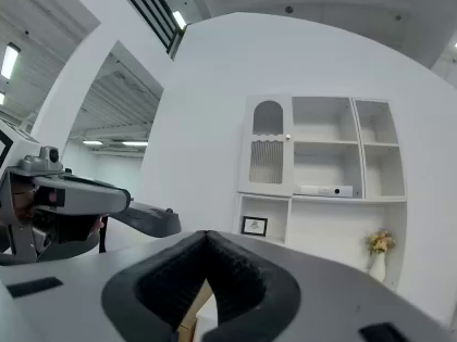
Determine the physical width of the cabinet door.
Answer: 28.3 centimetres
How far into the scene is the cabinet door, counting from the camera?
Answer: 92.3 centimetres
